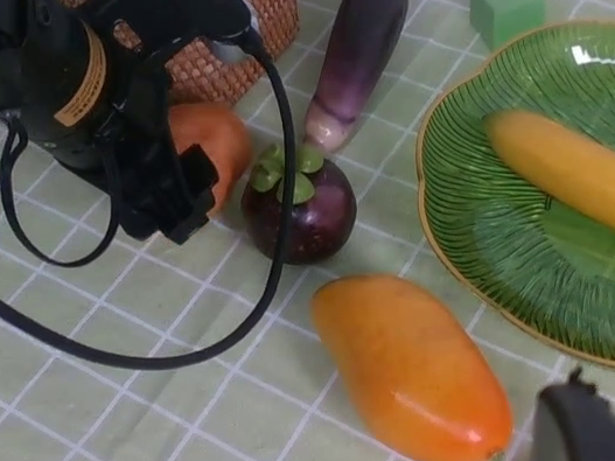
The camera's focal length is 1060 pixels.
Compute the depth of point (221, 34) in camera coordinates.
About 50.9 cm.

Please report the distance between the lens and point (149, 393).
About 56.2 cm.

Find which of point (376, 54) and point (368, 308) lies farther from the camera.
Point (376, 54).

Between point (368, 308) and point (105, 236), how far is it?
About 15.4 cm.

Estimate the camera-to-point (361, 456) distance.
About 53.0 cm.

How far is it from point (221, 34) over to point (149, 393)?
About 19.5 cm.

